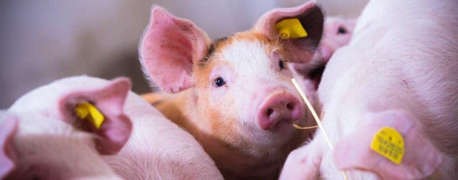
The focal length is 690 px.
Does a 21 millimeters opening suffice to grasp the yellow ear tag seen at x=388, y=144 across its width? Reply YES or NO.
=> NO
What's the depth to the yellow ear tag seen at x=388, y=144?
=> 721 millimeters
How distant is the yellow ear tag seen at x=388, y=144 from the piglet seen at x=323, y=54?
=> 470 millimeters
